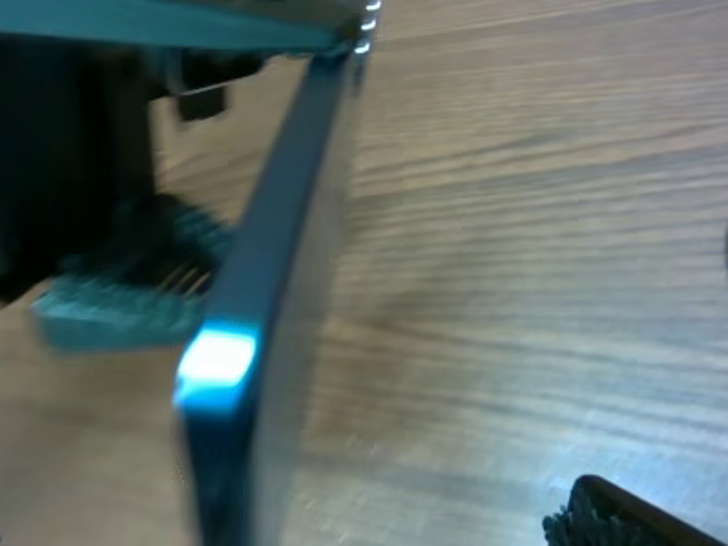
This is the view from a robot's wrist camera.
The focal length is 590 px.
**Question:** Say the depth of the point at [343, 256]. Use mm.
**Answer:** 340 mm

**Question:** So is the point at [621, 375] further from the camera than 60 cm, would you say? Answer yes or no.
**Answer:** No

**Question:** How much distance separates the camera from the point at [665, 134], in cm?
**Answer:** 32.5 cm

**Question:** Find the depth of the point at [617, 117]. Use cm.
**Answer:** 33.7 cm

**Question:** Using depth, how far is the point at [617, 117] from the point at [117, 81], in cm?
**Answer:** 27.0 cm

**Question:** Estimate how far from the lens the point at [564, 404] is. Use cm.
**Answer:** 27.3 cm

